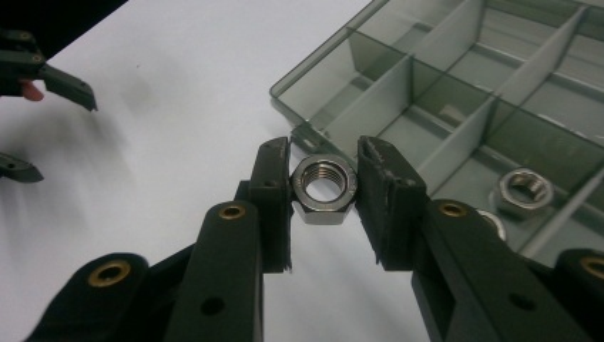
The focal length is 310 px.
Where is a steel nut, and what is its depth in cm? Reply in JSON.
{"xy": [523, 193], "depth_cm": 15.0}
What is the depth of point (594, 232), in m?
0.14
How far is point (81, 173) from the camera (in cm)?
26.6
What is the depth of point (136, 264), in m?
0.06
